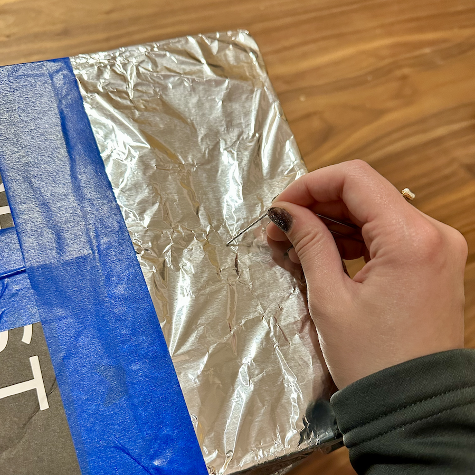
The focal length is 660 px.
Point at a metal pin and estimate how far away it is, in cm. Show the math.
Pixel: (320, 216)
Endpoints: (226, 244), (359, 227)
Apparent size = sqrt((359 - 226)^2 + (244 - 227)^2) = 134 px
Actual size: about 7.0 cm
Distance from the camera = focal length * actual size / apparent size = 660 * 7.0 / 134 = 34.5 cm
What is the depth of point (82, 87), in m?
0.37
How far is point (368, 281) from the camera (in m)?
0.32
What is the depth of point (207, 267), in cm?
33.9
